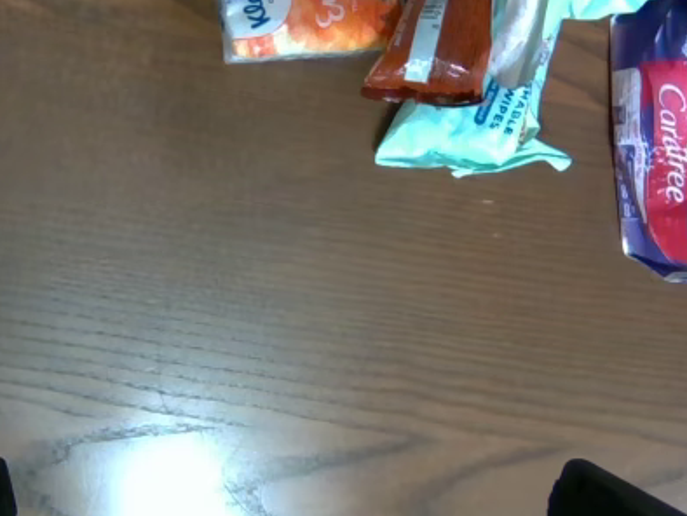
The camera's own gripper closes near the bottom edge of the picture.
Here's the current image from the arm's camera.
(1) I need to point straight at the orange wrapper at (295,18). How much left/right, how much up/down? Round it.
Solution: For a straight-on approach to the orange wrapper at (295,18), shift the end effector 1 centimeter right and 7 centimeters up.
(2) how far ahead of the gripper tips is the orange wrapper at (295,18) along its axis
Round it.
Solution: Depth-wise, along the approach, the orange wrapper at (295,18) lies in front of the fingers by 18 centimeters.
